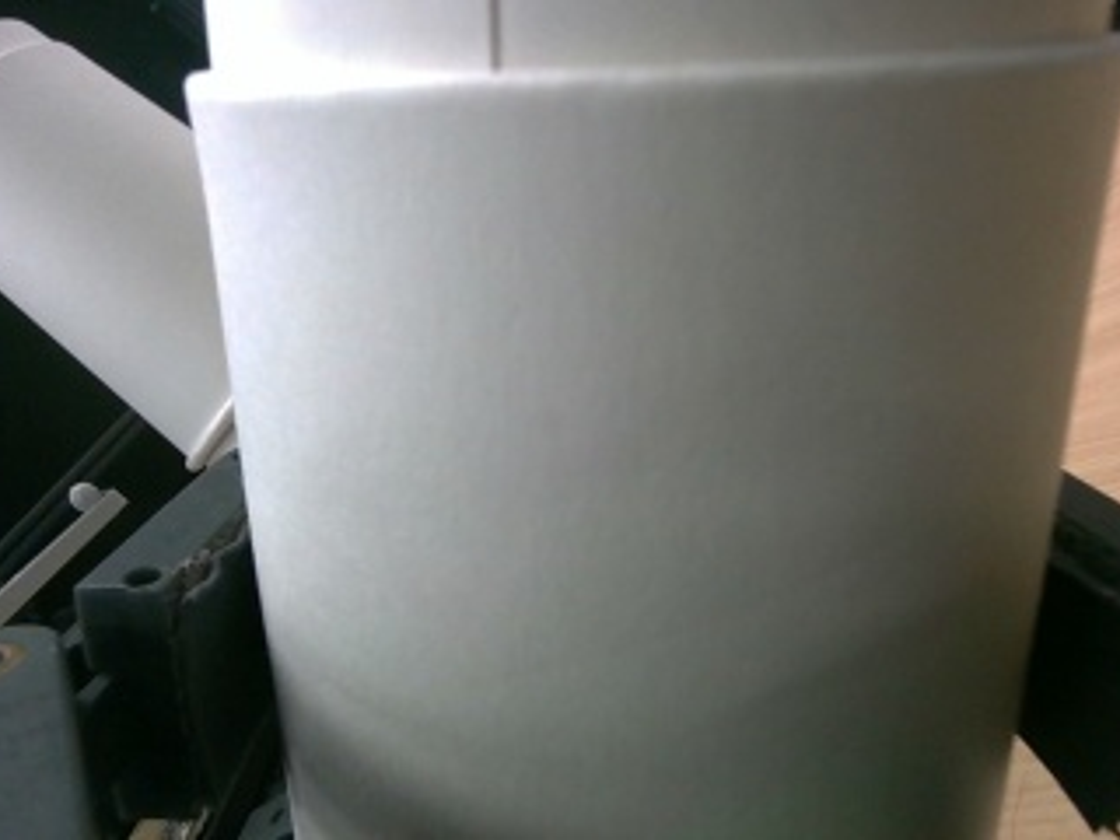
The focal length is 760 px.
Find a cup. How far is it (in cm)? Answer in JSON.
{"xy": [656, 474], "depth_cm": 5.2}
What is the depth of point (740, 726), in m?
0.059
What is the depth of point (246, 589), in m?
0.072
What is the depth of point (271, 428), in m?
0.061
